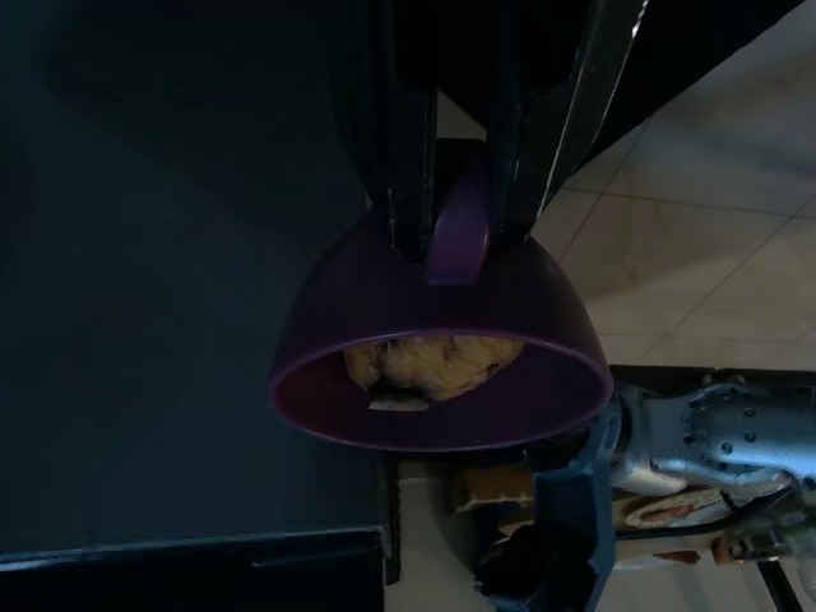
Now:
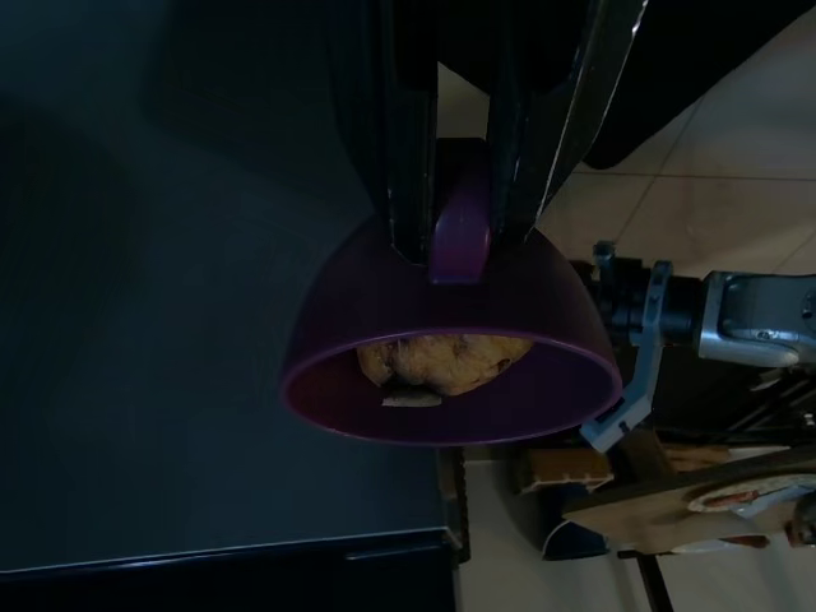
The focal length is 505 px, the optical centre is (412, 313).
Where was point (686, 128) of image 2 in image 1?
[631, 148]
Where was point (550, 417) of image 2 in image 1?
moved
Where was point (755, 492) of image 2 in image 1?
[690, 506]
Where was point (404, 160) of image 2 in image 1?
on the gripper
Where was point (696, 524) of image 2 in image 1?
[634, 540]
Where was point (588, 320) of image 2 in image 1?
on the gripper
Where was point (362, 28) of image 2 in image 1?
on the gripper
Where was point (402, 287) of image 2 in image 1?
on the gripper
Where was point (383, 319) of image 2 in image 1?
on the gripper
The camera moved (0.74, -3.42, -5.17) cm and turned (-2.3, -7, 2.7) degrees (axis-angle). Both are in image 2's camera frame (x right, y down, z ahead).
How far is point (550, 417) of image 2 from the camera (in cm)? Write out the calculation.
In image 1: it moved, so can't triangulate
Depth ≈ 16.0 cm
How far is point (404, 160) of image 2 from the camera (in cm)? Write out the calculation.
In image 1: it moves with the camera, so can't triangulate
Depth ≈ 7.5 cm
